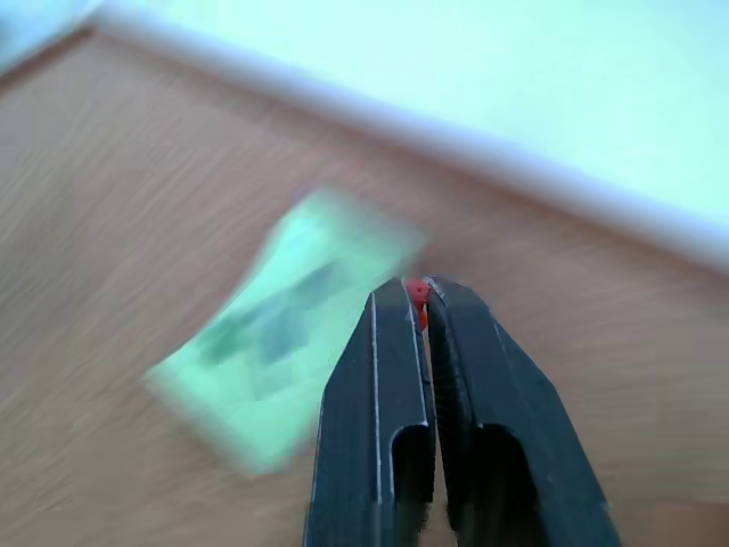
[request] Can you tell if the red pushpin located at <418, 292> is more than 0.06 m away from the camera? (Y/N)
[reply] Y
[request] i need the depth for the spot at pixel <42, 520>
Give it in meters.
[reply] roughly 0.123 m
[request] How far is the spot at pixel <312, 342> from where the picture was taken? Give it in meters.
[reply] roughly 0.145 m
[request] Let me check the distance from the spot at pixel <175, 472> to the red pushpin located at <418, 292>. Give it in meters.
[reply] roughly 0.091 m
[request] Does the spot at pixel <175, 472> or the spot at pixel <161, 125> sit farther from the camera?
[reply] the spot at pixel <161, 125>
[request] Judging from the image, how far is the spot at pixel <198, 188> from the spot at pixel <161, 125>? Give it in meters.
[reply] roughly 0.053 m
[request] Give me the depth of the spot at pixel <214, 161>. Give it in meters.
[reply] roughly 0.200 m
